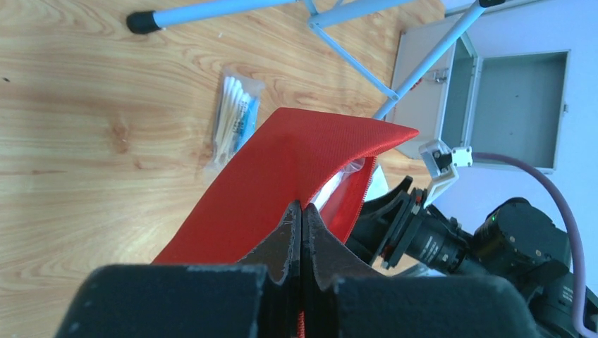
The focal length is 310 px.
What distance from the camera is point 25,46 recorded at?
0.23 metres

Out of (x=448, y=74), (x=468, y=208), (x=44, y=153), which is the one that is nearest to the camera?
(x=44, y=153)

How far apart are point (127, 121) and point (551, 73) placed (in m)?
0.77

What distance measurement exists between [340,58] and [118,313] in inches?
20.87

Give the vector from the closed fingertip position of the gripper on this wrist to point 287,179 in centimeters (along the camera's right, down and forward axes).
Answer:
(-0.7, -1.3, 0.7)

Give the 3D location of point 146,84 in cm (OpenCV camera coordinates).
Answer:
(-15.5, -8.6, 29.7)

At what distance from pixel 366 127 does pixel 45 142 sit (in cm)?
25.5

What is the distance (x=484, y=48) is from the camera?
2.563ft

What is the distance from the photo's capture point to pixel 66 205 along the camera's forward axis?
0.26m

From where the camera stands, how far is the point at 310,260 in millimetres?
78

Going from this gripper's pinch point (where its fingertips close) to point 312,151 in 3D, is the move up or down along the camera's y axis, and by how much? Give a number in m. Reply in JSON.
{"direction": "up", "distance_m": 0.028}

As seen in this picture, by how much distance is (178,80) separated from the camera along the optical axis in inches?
12.58

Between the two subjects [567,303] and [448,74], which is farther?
[448,74]

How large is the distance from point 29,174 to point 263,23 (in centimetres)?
29.8

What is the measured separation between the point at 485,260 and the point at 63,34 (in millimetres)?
433

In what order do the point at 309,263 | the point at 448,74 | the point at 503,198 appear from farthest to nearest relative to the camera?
the point at 503,198 > the point at 448,74 > the point at 309,263

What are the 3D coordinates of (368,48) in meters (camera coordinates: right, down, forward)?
(0.121, -0.233, 0.572)

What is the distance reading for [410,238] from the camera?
338 mm

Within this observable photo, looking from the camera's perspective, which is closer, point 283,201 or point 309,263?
point 309,263

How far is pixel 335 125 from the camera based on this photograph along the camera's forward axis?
17.6 cm

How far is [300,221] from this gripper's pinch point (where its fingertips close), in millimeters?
35

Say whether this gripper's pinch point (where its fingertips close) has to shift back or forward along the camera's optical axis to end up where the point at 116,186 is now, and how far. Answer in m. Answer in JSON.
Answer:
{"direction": "forward", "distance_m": 0.135}

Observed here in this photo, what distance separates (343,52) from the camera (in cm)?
39.8

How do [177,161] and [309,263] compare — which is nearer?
[309,263]

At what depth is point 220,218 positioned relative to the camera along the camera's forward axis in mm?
154

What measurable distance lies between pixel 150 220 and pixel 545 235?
1.235 feet

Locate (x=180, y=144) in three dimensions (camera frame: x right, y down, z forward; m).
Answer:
(-0.133, -0.030, 0.326)
